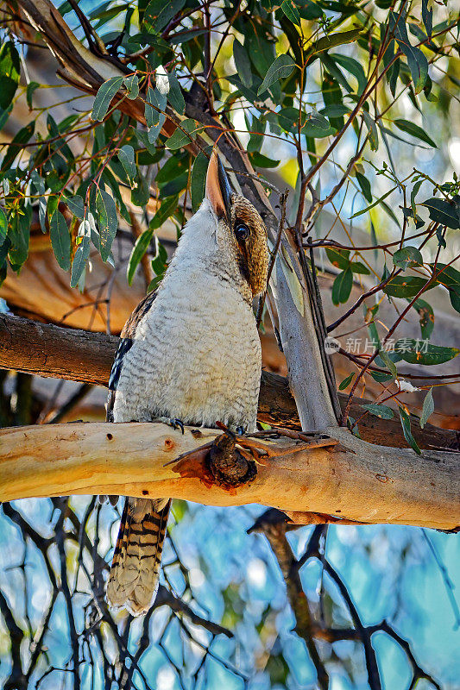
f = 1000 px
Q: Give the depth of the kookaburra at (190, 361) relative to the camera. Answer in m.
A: The photo places the kookaburra at (190, 361) at a depth of 0.876 m.
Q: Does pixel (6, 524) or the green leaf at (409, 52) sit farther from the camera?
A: Of pixel (6, 524) and the green leaf at (409, 52), the one sitting further away is pixel (6, 524).
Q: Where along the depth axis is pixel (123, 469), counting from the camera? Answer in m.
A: In camera coordinates, pixel (123, 469) has a depth of 0.727 m.
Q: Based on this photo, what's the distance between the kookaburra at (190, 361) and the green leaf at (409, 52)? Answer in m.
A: The direct distance between the kookaburra at (190, 361) and the green leaf at (409, 52) works out to 0.322 m.
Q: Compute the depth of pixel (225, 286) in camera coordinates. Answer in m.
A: From where the picture was taken, pixel (225, 286) is about 0.912 m away.
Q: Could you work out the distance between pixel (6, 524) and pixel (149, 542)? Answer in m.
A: The 3D distance between pixel (6, 524) and pixel (149, 542) comes to 0.396 m.
